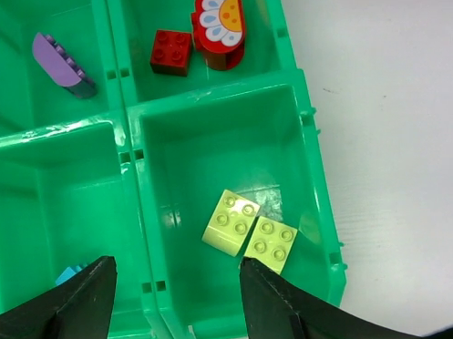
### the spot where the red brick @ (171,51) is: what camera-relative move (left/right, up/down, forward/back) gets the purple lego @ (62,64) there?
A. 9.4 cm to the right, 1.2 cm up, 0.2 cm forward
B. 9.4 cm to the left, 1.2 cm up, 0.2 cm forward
A. 9.4 cm to the right, 1.2 cm up, 0.2 cm forward

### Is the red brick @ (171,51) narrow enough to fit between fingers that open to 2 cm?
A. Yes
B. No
B. No

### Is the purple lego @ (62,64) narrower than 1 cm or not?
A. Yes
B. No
B. No

